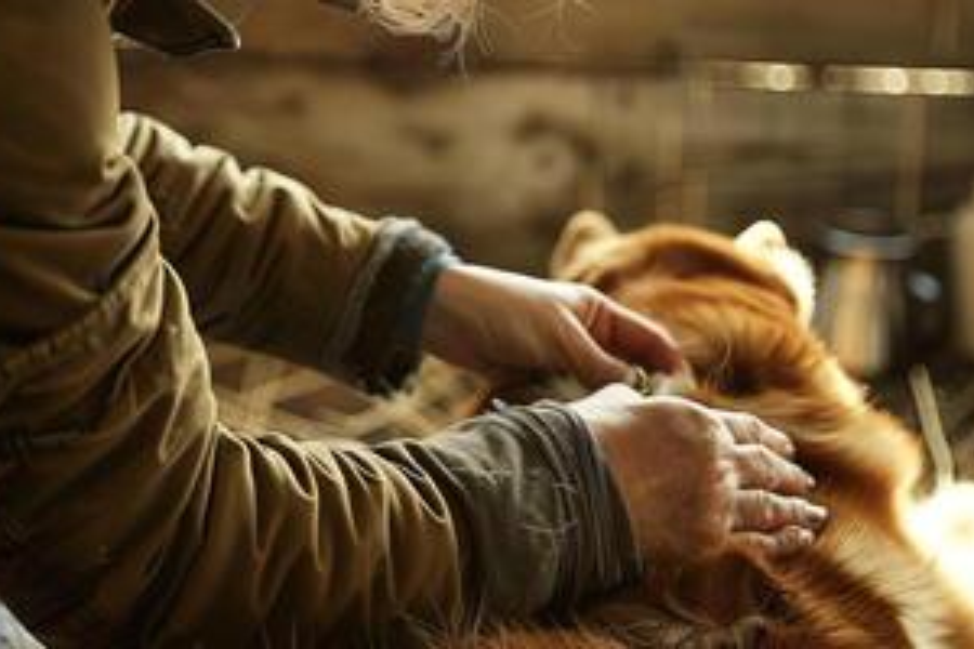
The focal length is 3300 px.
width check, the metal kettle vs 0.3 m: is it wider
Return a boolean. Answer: false
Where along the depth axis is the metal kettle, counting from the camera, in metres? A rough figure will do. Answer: It's roughly 4.2 m from the lens.
